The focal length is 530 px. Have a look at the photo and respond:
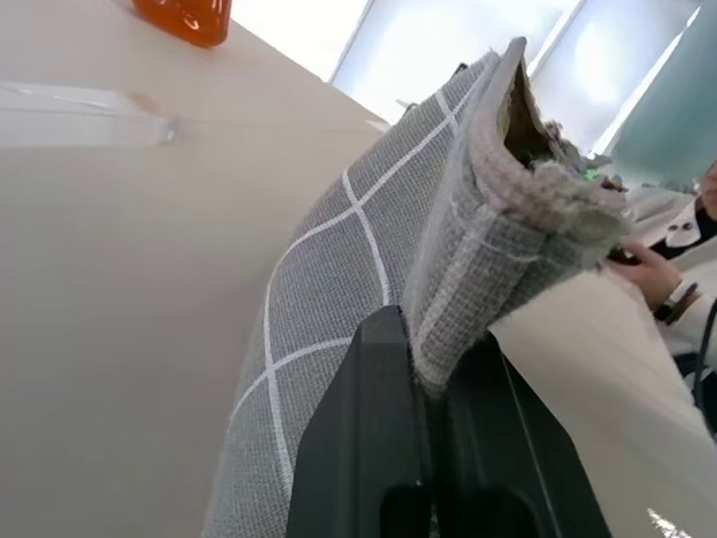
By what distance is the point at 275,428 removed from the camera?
9.6 centimetres

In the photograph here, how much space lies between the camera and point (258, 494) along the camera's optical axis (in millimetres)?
88

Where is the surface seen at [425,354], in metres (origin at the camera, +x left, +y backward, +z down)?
(-0.009, -0.068, 0.011)

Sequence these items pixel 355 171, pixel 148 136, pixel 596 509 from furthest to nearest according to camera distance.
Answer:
pixel 148 136
pixel 355 171
pixel 596 509

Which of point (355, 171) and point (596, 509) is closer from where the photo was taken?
point (596, 509)

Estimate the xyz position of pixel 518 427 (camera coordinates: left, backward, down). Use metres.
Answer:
(-0.019, -0.061, 0.019)

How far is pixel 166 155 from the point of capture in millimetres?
315

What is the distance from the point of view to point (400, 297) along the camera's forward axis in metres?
0.109

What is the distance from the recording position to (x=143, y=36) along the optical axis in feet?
1.727

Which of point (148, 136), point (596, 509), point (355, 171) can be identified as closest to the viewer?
point (596, 509)

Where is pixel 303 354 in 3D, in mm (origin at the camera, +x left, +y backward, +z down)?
(11, -108, 18)

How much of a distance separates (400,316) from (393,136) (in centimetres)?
7.8

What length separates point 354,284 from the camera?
0.385 feet

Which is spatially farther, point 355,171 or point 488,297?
point 355,171

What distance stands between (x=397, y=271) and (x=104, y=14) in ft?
1.791

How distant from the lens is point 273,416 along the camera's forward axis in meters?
0.099

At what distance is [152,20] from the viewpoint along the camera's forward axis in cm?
58.5

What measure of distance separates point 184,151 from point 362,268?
0.250 meters

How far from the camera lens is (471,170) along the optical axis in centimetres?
6.2

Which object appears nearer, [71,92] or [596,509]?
[596,509]
